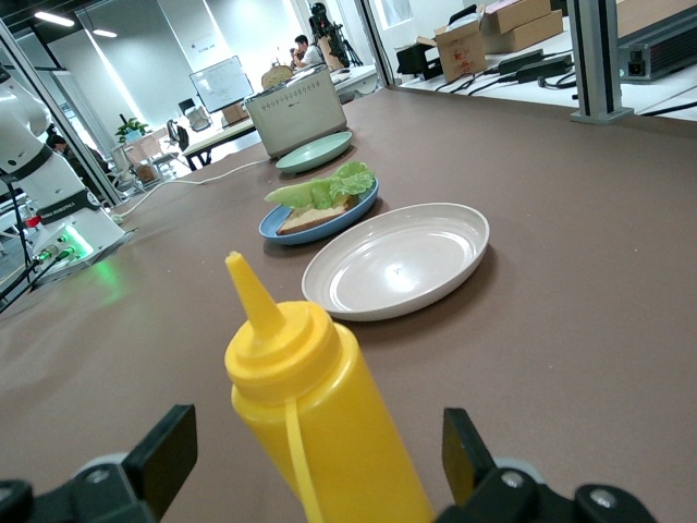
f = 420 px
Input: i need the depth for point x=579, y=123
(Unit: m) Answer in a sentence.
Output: Relative to the camera, point x=579, y=123 sits at a depth of 0.615 metres.
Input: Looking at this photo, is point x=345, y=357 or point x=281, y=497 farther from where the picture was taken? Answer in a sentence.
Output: In terms of distance to the camera, between point x=345, y=357 and point x=281, y=497 the larger belongs to point x=281, y=497.
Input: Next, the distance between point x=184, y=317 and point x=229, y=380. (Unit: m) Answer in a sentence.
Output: A string stretched from point x=184, y=317 to point x=229, y=380 would measure 0.187 metres.
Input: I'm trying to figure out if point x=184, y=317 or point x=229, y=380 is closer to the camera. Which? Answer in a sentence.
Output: From the camera's viewpoint, the closer of point x=184, y=317 and point x=229, y=380 is point x=229, y=380.
